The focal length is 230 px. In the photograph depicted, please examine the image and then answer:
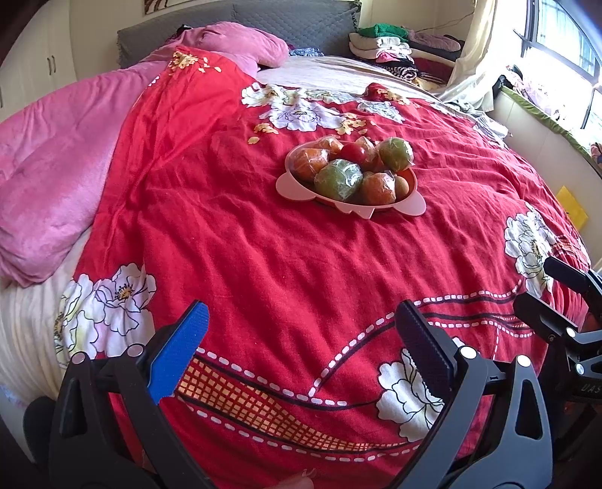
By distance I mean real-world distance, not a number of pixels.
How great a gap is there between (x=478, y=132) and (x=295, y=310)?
2.054 ft

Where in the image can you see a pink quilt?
[57,157]

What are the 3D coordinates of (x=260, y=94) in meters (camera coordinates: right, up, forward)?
(-0.093, 0.339, 0.455)

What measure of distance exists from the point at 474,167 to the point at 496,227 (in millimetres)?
143

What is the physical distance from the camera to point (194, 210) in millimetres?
211

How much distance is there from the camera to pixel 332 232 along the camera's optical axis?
0.21m

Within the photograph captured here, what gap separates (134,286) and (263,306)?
11.6 centimetres

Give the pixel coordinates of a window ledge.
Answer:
(549,123)

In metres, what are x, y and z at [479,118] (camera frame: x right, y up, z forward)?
(1.167, 0.798, 1.011)

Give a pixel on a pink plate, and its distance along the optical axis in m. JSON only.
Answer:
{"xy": [293, 188], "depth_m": 0.225}

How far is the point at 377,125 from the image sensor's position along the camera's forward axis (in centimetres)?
35.1

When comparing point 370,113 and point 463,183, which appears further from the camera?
point 370,113

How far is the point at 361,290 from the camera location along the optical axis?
0.17 m

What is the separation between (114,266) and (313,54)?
1.87m

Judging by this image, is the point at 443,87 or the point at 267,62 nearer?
the point at 267,62

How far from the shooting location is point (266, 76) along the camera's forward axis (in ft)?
2.33

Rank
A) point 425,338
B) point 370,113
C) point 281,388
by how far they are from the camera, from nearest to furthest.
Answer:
point 425,338, point 281,388, point 370,113

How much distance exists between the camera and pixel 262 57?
74.8 centimetres

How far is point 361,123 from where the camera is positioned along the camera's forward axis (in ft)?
1.13

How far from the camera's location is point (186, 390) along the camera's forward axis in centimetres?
11.4
